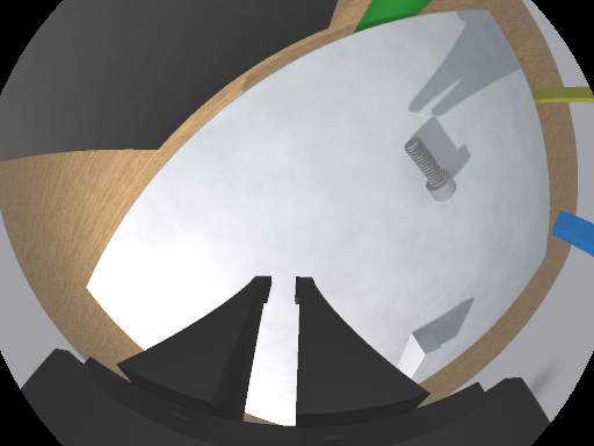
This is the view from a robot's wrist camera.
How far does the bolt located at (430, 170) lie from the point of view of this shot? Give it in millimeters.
157 mm
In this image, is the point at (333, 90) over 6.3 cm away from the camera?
yes
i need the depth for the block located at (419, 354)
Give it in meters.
0.218 m
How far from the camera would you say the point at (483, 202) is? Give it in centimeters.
19.3 cm
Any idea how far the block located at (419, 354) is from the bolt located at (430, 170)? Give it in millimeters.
262 mm
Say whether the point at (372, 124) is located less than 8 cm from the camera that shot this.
no
